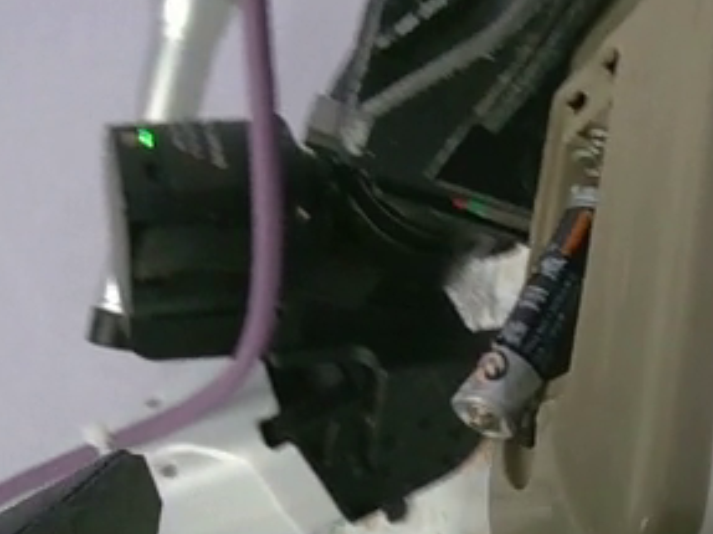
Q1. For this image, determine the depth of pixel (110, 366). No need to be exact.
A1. 0.85 metres.

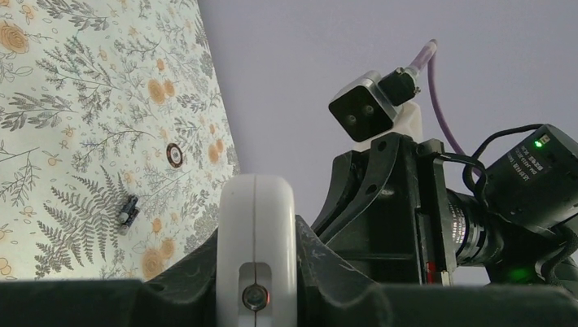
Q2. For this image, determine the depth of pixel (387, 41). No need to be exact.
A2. 0.71 metres.

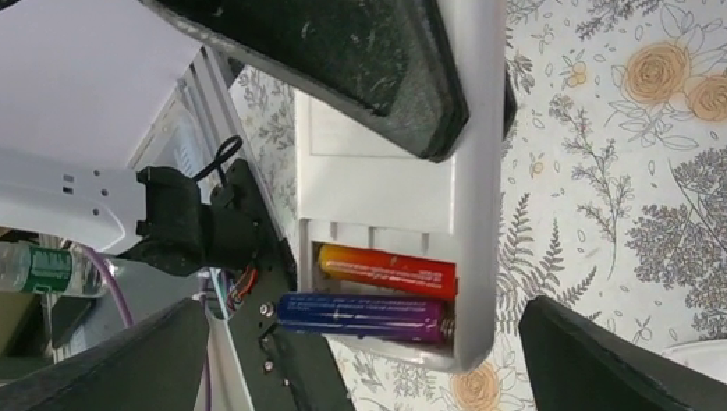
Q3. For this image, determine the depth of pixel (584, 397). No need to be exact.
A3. 0.10 metres.

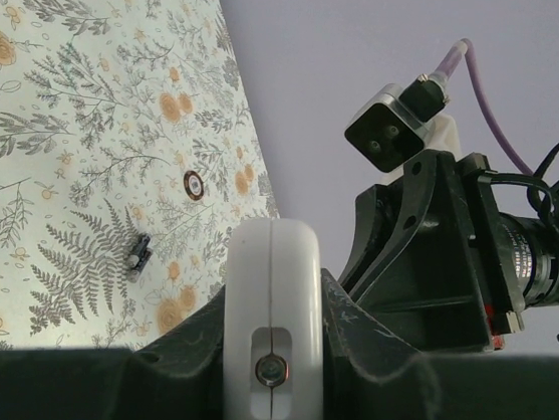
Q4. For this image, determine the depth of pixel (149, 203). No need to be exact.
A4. 0.49 metres.

